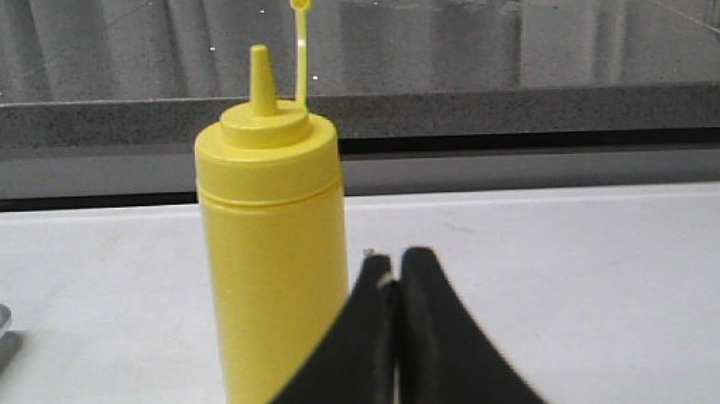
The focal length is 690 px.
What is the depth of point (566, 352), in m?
0.41
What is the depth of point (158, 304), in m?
0.47
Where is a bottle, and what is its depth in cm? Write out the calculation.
Position in the image: (268, 173)
Opposite edges: (203, 218), (342, 201)
Apparent span = √((342 - 203)² + (218 - 201)²) = 140 px
Real span ≈ 6.0 cm
Distance = focal length × real span / apparent span = 690 × 6.0 / 140 = 29.6 cm
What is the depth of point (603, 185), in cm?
61.9
